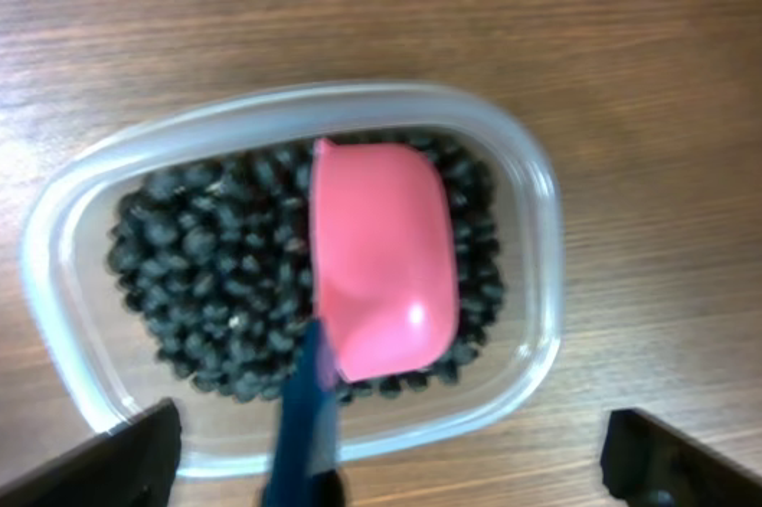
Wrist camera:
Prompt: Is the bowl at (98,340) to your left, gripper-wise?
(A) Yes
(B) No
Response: A

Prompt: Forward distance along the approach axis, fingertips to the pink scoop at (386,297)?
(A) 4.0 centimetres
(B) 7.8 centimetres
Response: A

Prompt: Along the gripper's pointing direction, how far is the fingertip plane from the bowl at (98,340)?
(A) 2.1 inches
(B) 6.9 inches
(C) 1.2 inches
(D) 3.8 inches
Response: A

